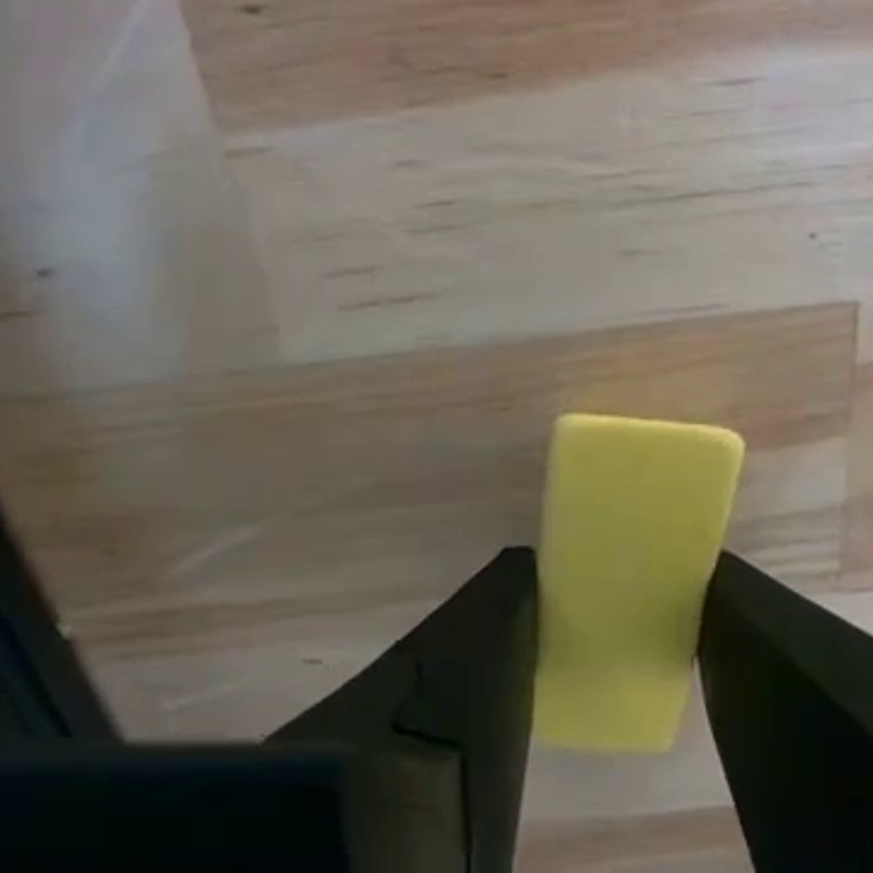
Operator: What gripper opening do I need for the yellow eraser block in cm?
Robot: 2.0 centimeters.
Operator: depth from camera for the yellow eraser block
(Unit: cm)
Robot: 9.0 centimeters.
